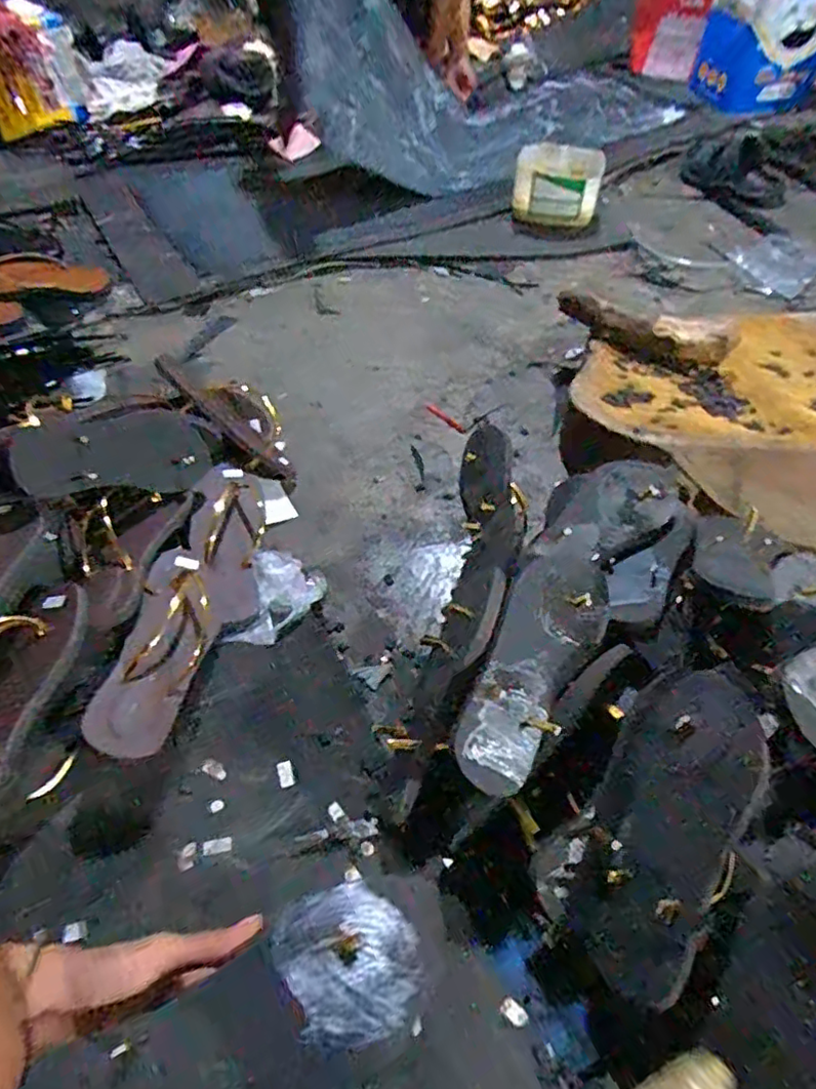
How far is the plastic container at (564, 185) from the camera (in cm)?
134.6
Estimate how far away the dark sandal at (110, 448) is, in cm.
70.9
